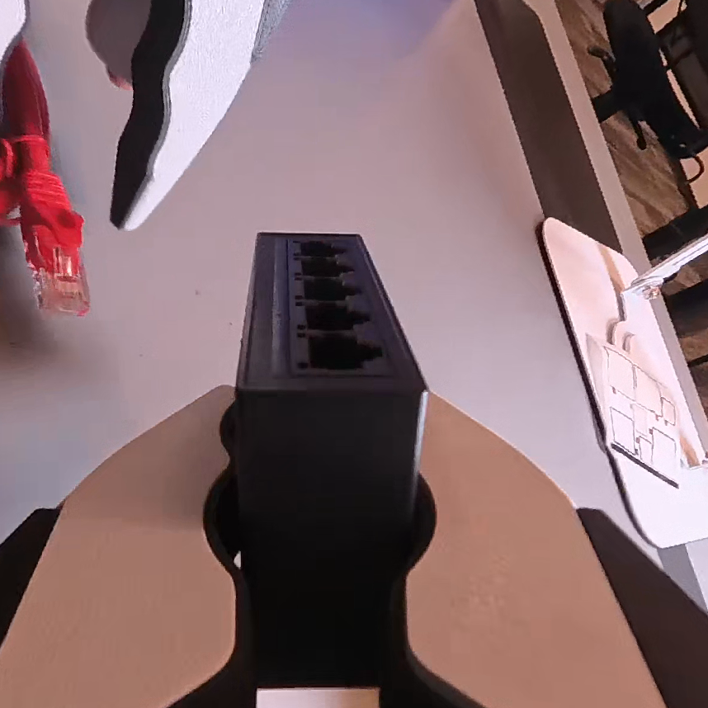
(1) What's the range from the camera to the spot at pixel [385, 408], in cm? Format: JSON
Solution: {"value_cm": 8.2}
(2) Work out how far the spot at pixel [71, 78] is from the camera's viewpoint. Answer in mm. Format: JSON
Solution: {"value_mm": 220}
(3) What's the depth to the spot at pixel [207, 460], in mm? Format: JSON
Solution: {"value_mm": 101}
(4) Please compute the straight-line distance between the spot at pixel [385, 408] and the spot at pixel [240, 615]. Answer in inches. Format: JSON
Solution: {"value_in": 1.2}
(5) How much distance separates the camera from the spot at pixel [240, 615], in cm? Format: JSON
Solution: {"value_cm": 7.3}
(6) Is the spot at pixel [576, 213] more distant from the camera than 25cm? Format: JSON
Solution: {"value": true}
